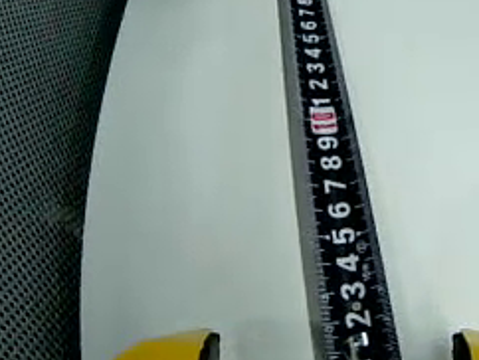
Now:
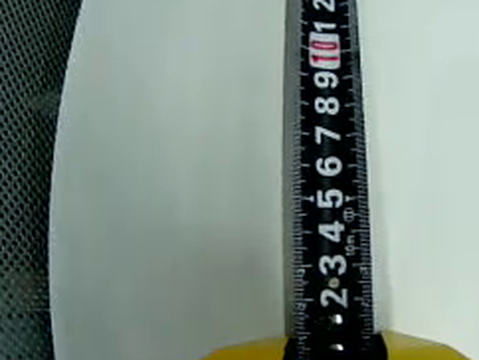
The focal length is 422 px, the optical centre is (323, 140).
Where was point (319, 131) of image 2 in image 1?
[327, 183]
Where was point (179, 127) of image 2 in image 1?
[200, 202]
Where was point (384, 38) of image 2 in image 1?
[372, 109]
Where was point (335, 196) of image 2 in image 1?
[347, 233]
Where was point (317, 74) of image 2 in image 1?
[320, 139]
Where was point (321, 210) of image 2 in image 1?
[336, 246]
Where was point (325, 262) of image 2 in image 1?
[346, 289]
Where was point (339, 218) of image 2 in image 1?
[353, 251]
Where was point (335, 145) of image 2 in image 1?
[342, 192]
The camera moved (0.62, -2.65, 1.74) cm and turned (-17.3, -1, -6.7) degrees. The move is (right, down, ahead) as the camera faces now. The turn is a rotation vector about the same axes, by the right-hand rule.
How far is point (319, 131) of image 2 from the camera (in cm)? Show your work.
Same point in image 1: (327, 183)
Lens distortion: small
Corrected for the turn = (327, 183) rotated by (17.3, 1, 6.7) degrees = (337, 55)
Parallax in y = 55 - 131 = -76 px
Pixels from centre = 55 - 140 = -85 px
Depth = (focal length * move down - pixels from centre * move ahead) / parallax = (422 * (-2.65) - (-85) * 1.74) / (-76) = (-1118.3 - (-147.9)) / (-76) = -970.4 / (-76) = 12.8 cm
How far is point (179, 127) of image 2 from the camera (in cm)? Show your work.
Same point in image 1: (200, 202)
Lens distortion: too large to triangulate
Depth ~ 15.1 cm
